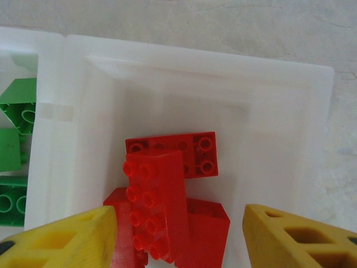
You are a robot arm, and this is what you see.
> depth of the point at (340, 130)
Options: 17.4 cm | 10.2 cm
17.4 cm
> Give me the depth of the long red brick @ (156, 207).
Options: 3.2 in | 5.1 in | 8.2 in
5.1 in
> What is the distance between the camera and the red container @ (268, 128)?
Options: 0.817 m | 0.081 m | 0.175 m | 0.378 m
0.175 m
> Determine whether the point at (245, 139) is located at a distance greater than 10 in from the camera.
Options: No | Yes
No
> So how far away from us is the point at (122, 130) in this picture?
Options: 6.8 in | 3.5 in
6.8 in
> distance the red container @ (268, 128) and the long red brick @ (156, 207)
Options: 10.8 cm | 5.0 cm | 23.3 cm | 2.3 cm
10.8 cm
